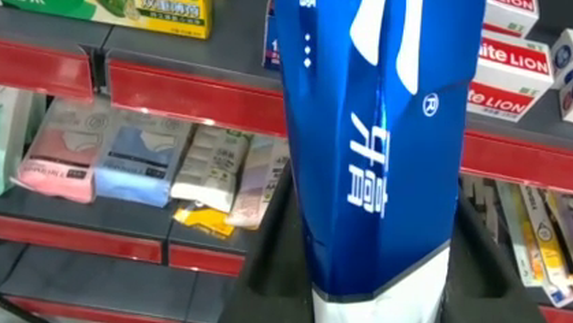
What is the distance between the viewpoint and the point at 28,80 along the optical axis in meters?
0.391

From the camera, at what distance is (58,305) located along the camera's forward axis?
1024 millimetres

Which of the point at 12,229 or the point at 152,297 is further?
the point at 152,297

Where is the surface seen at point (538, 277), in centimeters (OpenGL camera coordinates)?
(42.6, -19.7, -72.8)

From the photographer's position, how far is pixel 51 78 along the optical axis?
15.27 inches

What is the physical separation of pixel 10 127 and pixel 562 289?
0.921 metres

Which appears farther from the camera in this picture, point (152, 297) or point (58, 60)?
point (152, 297)

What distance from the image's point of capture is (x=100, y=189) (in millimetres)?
735

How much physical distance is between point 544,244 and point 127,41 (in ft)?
2.396

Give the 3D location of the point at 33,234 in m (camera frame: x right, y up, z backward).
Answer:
(-0.404, -0.119, -0.745)

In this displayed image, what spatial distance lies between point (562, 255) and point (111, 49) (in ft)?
2.508

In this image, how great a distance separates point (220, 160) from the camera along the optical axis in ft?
2.514

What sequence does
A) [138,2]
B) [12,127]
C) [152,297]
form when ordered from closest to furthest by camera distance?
[138,2]
[12,127]
[152,297]

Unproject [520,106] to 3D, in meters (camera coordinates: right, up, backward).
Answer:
(0.195, 0.046, -0.365)

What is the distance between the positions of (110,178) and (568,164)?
2.068ft

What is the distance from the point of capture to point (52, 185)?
2.378 ft

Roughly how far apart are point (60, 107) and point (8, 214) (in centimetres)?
18.6

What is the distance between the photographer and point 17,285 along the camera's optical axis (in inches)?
40.91

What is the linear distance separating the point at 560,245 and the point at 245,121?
65.8cm

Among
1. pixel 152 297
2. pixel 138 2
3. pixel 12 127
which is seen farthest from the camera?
pixel 152 297

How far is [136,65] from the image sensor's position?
0.375m

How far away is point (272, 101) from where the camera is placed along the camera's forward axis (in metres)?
0.370
